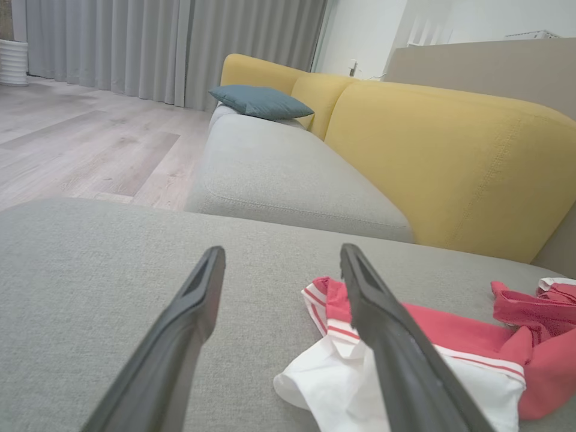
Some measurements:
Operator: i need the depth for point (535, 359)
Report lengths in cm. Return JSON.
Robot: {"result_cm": 24.3}
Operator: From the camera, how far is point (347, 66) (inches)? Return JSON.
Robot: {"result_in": 94.2}
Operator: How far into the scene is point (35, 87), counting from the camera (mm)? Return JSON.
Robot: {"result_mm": 2634}
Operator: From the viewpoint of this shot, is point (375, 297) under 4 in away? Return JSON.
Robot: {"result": true}
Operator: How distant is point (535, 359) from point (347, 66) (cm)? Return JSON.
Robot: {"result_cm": 253.7}
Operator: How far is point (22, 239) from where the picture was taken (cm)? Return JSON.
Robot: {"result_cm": 30.2}
